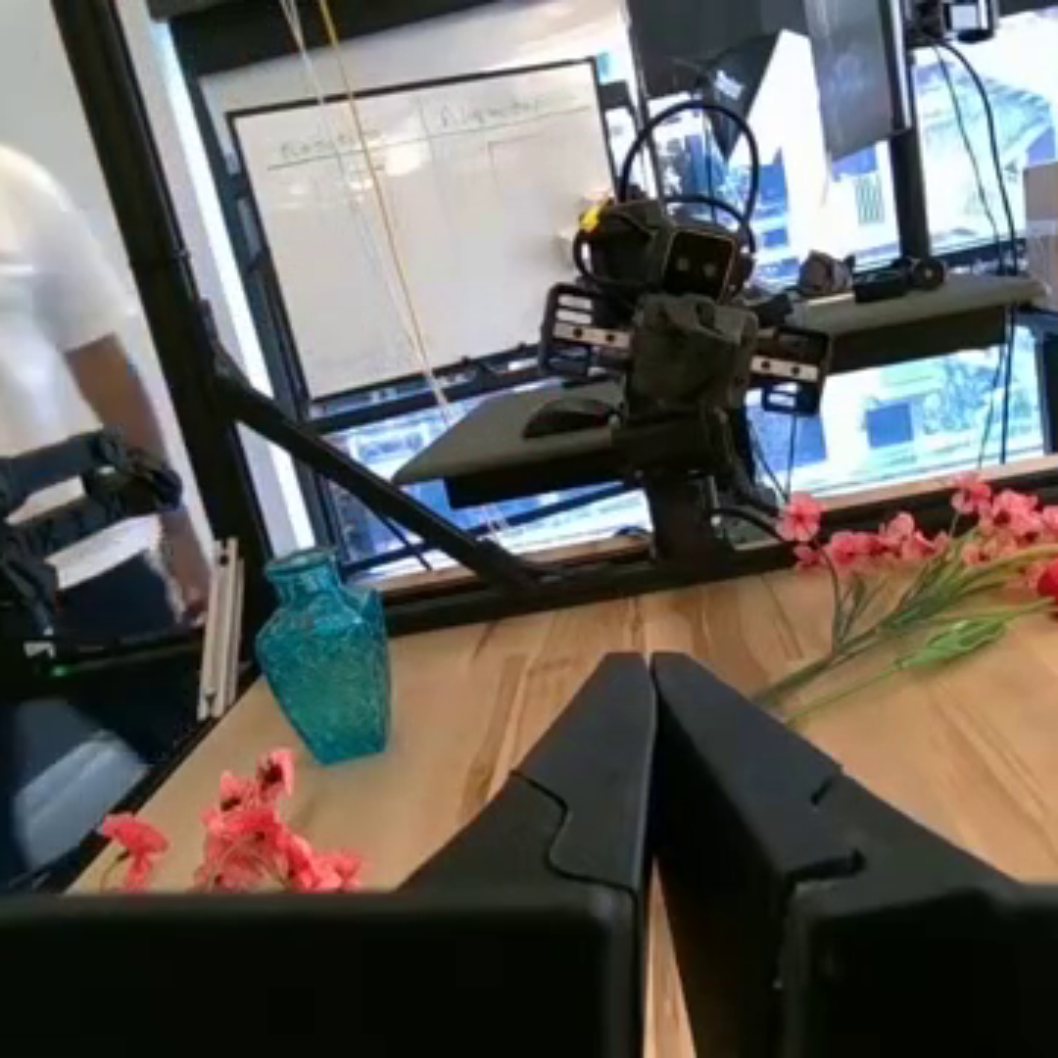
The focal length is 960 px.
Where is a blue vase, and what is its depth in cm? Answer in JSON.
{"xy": [324, 662], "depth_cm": 57.0}
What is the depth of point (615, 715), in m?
0.09
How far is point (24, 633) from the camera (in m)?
0.84
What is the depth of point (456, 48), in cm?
349.1
